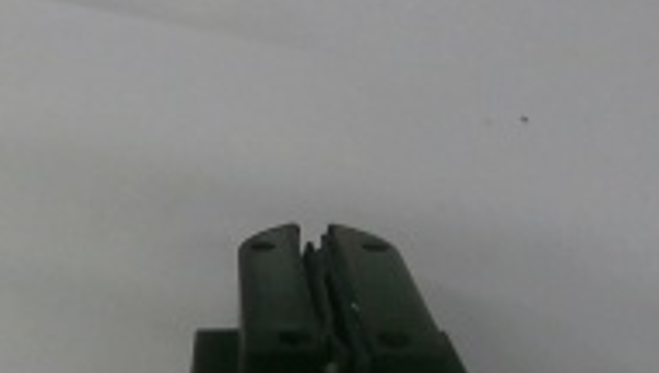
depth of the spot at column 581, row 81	0.174 metres
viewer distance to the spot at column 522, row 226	0.155 metres
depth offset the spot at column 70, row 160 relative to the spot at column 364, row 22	-0.025 metres
